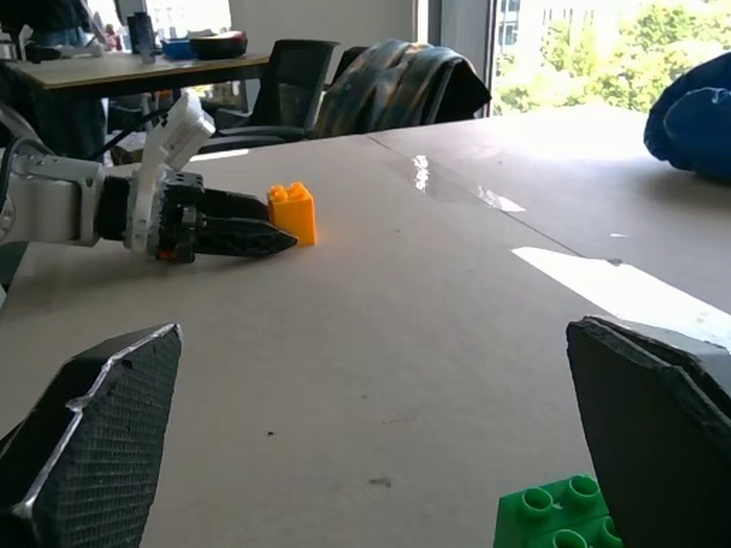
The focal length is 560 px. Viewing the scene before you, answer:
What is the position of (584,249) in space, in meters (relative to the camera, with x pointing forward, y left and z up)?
(0.402, -0.153, 0.016)

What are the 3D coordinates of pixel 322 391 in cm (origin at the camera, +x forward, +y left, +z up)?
(27.6, 2.1, -5.8)

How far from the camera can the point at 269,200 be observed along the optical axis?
417mm

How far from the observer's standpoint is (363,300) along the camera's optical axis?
0.353 m

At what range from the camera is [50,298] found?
1.212 ft

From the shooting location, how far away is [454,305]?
34.3 cm

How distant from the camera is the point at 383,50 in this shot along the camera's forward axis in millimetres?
1089

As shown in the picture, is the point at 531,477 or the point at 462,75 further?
the point at 462,75

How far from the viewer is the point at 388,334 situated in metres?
0.317

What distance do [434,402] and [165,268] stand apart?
235 mm

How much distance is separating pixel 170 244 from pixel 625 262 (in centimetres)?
30.9

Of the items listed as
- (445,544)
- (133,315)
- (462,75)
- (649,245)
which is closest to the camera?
(445,544)

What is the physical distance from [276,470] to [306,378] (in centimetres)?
6.1

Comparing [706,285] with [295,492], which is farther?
[706,285]

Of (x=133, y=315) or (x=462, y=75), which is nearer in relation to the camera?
(x=133, y=315)

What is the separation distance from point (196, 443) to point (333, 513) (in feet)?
0.240

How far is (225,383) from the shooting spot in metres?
0.284

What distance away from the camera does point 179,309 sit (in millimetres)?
351

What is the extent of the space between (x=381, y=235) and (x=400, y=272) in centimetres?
6.7

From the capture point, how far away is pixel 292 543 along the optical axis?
0.200m

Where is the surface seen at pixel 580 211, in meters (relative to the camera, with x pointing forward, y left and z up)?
(0.469, -0.174, 0.050)

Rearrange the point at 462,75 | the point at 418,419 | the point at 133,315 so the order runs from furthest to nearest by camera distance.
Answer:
the point at 462,75 > the point at 133,315 > the point at 418,419

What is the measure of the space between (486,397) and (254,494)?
0.115 metres
